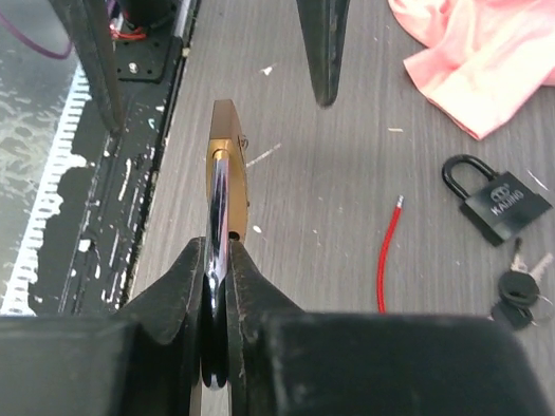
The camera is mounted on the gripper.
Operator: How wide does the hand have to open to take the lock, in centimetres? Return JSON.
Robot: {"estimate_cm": 5.4}
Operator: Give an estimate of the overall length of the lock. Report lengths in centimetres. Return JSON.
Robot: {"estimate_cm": 8.6}
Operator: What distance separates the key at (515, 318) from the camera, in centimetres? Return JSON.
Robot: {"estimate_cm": 34.8}
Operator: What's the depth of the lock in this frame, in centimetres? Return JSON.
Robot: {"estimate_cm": 36.3}
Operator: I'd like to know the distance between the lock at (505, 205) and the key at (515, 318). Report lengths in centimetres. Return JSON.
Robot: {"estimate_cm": 9.7}
